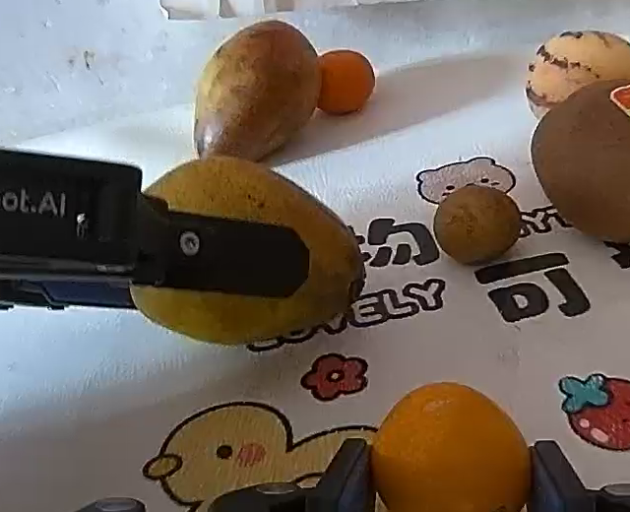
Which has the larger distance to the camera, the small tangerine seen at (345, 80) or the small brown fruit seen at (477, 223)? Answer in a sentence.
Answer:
Of the small tangerine seen at (345, 80) and the small brown fruit seen at (477, 223), the camera is farther from the small tangerine.
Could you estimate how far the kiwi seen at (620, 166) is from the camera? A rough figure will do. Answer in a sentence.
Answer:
In camera coordinates, the kiwi seen at (620, 166) has a depth of 21 cm.
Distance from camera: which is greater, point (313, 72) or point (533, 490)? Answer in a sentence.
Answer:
Given point (313, 72) and point (533, 490), the farther one from the lens is point (313, 72).
